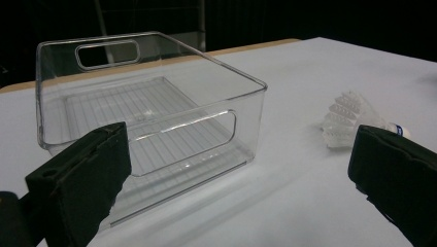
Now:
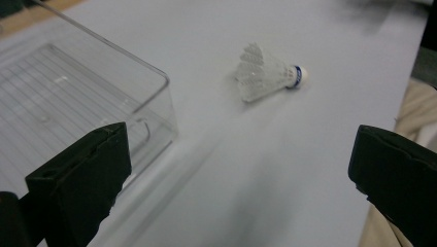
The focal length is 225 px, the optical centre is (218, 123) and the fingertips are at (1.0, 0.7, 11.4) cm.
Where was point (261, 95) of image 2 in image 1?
[348, 145]
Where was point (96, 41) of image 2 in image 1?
[212, 67]
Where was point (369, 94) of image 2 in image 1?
out of view
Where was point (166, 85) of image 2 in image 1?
[263, 89]
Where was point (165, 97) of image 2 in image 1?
[259, 100]
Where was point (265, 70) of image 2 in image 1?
[357, 123]
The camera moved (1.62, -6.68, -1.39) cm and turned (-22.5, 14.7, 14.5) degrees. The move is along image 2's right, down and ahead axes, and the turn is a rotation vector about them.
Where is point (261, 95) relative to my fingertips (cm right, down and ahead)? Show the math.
In image 1: (348, 145)
Lens distortion: small
Without the rotation = (348, 145) rotated by (22.5, -14.7, -14.5) degrees = (275, 32)
Disparity in y = 32 - 95 = -63 px
Pixels from centre = 32 - 123 = -91 px
Depth = (focal length · move down - pixels from centre · move ahead) / disparity = (225 · (-6.68) - (-91) · (-1.39)) / (-63) = (-1503 - 126.49) / (-63) = -1629.49 / (-63) = 25.9 cm
Right of the camera = (x - centre x) · depth / focal length = (261 - 218) · 25.9 / 225 = 4.9 cm
Down from the camera = (y - centre y) · depth / focal length = (95 - 123) · 25.9 / 225 = -3.2 cm
Offset = (right, down, depth) - fingertips = (4.9, -3.2, 25.9) - (1.0, 0.7, 11.4) = (3.9, -3.9, 14.5) cm
Between the fingers? no
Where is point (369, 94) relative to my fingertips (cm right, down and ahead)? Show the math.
In image 1: out of view, so can't triangulate
Depth ≈ 27.4 cm
Right of the camera ≈ 18.6 cm
Down from the camera ≈ -3.7 cm
Offset = (right, down, depth) - fingertips = (18.6, -3.7, 27.4) - (1.0, 0.7, 11.4) = (17.6, -4.4, 16.0) cm
Between the fingers? no
